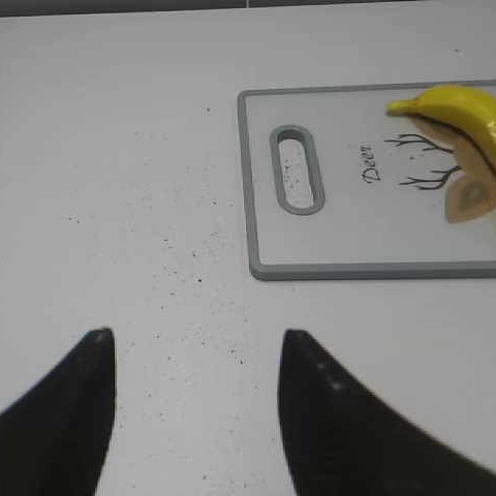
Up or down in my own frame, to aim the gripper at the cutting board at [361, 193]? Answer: For pointing at the cutting board at [361, 193], the required vertical shift in the end effector's frame is down.
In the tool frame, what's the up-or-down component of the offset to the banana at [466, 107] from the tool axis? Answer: The tool-frame vertical offset from the gripper line to the banana at [466, 107] comes out to 1.7 cm up.
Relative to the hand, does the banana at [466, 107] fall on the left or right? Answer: Horizontally, the banana at [466, 107] is offset from the gripper to the right.
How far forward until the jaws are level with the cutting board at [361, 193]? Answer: Only counting the approach direction, the cutting board at [361, 193] is forward of the fingertip plane by 32.0 cm.
